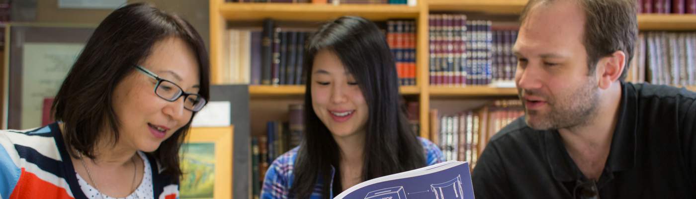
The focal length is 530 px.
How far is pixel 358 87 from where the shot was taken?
1.47 meters

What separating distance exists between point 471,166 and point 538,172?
891mm

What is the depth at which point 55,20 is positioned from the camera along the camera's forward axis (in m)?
2.26

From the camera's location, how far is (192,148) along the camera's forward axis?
1.93m

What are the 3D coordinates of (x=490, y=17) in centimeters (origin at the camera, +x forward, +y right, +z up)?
(254, 68, 39)

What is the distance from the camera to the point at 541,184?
140 centimetres

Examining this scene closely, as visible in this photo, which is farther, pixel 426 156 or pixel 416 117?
pixel 416 117

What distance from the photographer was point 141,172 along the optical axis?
1388 mm

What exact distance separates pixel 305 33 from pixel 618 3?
4.00 ft

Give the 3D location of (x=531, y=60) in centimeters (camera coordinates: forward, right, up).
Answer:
(137, 47, 10)

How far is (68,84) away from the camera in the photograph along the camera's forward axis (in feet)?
4.00

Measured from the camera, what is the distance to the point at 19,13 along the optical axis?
2.20m

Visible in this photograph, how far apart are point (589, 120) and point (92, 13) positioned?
1985 mm

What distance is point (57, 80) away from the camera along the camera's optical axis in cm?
217

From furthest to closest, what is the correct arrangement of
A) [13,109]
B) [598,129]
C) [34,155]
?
[13,109], [598,129], [34,155]

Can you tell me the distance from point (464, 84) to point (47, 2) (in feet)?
5.92

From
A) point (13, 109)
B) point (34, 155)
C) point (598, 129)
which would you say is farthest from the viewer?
point (13, 109)

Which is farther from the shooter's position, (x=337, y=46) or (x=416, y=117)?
(x=416, y=117)

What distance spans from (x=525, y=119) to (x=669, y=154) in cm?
35

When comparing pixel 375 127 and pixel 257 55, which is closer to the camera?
pixel 375 127

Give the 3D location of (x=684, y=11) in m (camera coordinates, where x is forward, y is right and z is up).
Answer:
(2.32, 1.47, 0.38)

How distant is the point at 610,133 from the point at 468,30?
0.97 m

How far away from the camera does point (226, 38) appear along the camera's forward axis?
2223 mm
